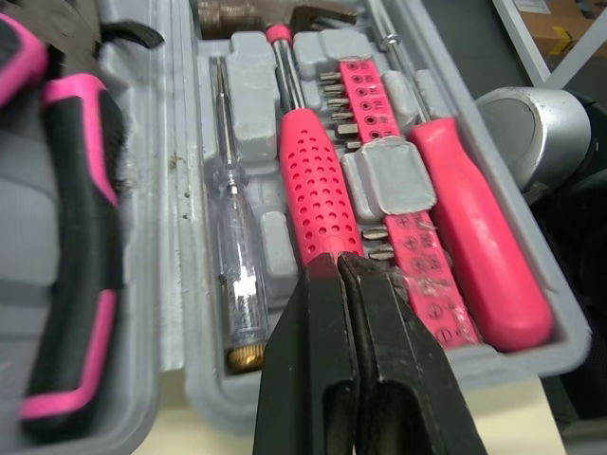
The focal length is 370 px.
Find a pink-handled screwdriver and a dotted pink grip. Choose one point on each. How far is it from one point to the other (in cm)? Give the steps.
Pink-handled screwdriver: pixel (475, 228), depth ≈ 12.3 cm
Dotted pink grip: pixel (313, 180), depth ≈ 12.5 cm
Gap in the image plane ≈ 5.6 cm
Depth gap = 12.5 − 12.3 = 0.2 cm
Total distance = √(gap in the image plane² + depth gap²) = √(5.6² + 0.2²) = 5.6 cm
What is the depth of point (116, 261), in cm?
10.0
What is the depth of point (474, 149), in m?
0.142
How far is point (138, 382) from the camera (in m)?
0.092
